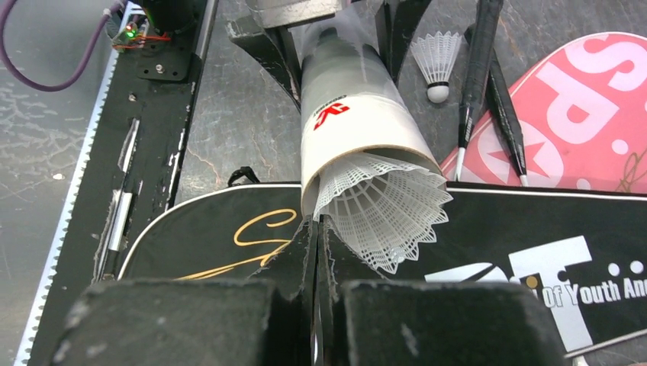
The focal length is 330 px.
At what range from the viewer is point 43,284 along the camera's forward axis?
37.3 cm

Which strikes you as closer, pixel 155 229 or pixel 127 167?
pixel 155 229

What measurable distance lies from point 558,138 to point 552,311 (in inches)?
8.35

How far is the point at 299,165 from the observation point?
1.350ft

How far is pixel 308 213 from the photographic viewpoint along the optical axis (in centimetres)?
14.9

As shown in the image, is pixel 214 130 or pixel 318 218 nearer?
pixel 318 218

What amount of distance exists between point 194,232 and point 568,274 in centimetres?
38.3

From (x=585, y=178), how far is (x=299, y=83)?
371 millimetres

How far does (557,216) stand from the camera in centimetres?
33.7

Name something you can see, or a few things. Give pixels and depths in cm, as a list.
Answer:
- white shuttlecock (387, 210): 17.6 cm

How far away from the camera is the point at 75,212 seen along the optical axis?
39.5 cm

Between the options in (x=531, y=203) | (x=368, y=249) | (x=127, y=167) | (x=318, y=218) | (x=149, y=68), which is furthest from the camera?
(x=149, y=68)

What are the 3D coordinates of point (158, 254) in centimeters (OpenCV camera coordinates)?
(-16.7, 7.2, 33.5)

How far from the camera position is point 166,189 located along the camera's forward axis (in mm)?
405

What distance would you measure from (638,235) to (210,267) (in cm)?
44.0

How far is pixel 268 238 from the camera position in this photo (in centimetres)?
33.9

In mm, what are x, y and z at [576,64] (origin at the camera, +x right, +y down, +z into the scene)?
(327, -154, 420)

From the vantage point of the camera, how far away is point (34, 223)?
0.392 metres
